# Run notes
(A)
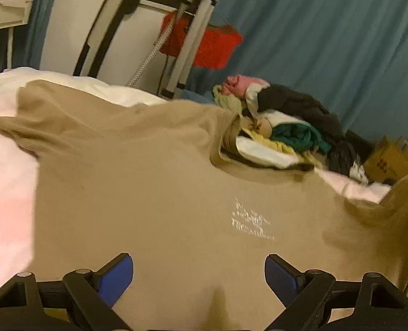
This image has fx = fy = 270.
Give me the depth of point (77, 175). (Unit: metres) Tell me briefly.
Roughly 0.278 meters.

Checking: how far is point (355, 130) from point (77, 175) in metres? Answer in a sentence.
It's about 1.742 meters.

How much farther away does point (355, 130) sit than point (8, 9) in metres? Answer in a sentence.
Point (355, 130) is farther by 0.658 meters.

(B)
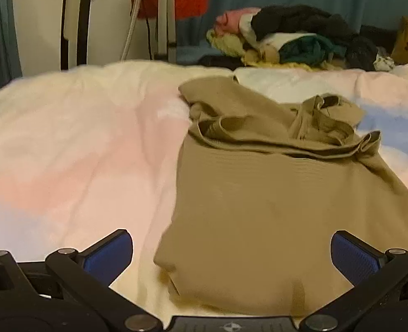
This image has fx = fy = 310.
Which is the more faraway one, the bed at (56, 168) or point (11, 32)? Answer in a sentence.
That would be point (11, 32).

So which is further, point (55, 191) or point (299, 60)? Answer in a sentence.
Point (299, 60) is further.

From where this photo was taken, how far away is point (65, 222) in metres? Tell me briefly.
Depth: 0.287 meters.

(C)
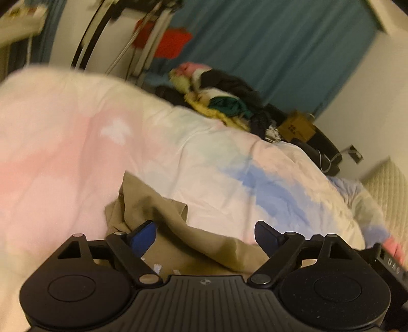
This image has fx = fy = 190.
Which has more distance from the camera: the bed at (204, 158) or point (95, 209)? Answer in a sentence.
The bed at (204, 158) is the farther one.

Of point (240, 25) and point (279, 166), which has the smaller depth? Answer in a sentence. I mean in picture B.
The nearer one is point (279, 166).

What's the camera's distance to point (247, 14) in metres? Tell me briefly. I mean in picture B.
1.229 meters or so.

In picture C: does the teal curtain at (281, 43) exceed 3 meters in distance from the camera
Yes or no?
No

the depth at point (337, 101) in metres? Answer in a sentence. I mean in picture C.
The depth is 1.514 meters.

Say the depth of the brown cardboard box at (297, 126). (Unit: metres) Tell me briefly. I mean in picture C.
Roughly 1.480 meters.

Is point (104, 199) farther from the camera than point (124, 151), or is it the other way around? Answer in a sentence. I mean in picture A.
Point (124, 151) is further.

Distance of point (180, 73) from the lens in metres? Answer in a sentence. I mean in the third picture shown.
The depth is 1.133 meters.

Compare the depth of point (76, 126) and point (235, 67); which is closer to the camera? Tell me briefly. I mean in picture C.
Going with point (76, 126).

